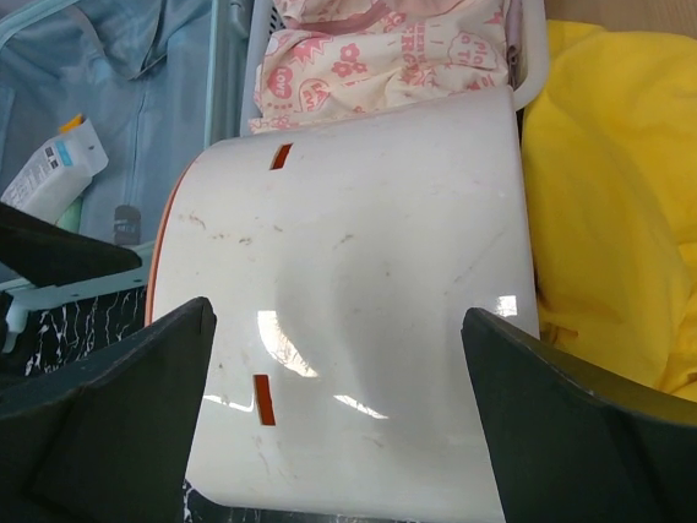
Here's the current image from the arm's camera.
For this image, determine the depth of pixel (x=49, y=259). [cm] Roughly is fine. 28 cm
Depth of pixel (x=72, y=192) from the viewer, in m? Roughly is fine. 0.60 m
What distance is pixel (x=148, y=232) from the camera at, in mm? 574 mm
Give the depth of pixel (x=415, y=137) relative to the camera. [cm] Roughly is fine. 20 cm
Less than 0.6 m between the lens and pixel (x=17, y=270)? yes
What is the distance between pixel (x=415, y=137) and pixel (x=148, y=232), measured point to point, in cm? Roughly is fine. 46 cm
